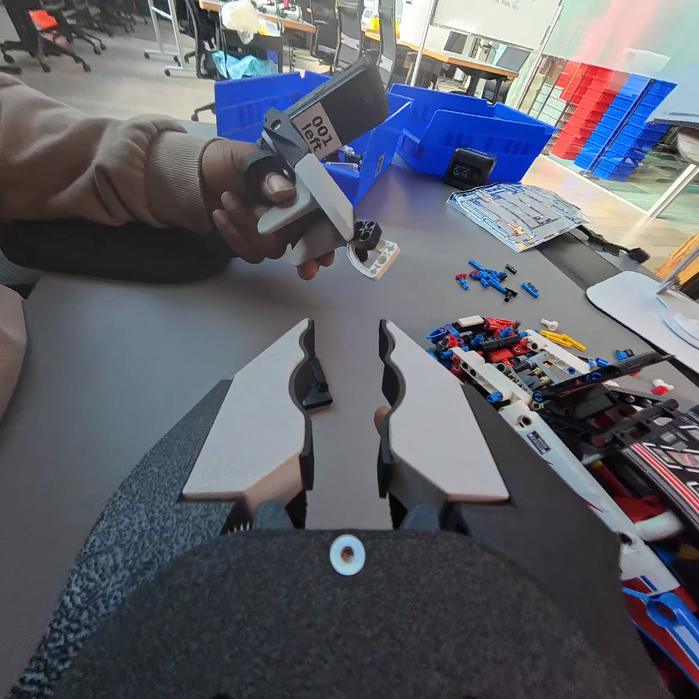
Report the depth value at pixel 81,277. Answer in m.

Depth: 0.255 metres.

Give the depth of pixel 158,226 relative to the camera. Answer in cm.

Roughly 28.5 centimetres.

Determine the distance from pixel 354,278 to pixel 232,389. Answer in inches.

It's about 9.7 inches.

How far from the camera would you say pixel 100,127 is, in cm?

That's 24.8 centimetres.

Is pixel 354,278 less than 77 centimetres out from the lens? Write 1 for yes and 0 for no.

1

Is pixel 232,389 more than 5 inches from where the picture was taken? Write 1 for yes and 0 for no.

0

